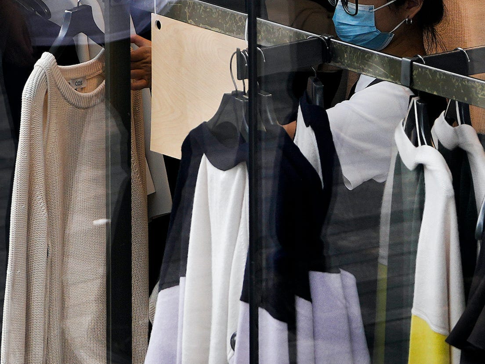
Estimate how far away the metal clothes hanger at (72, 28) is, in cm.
1830.4
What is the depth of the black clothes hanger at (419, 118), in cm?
1791.9
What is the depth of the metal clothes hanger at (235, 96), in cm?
1806.4
